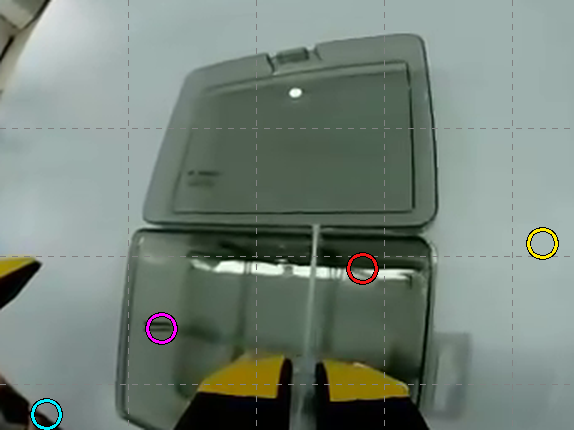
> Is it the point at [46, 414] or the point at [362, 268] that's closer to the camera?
In the depth comparison of the point at [46, 414] and the point at [362, 268], the closer one is the point at [362, 268].
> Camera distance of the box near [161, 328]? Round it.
The estimated depth of the box near [161, 328] from the camera is 20 cm.
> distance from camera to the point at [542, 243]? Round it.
The estimated depth of the point at [542, 243] from the camera is 15 cm.
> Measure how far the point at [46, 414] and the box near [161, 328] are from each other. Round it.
Measured in 3D, the distance from the point at [46, 414] to the box near [161, 328] is 22 cm.
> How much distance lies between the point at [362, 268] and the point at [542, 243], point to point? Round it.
The actual distance between the point at [362, 268] and the point at [542, 243] is close to 10 cm.
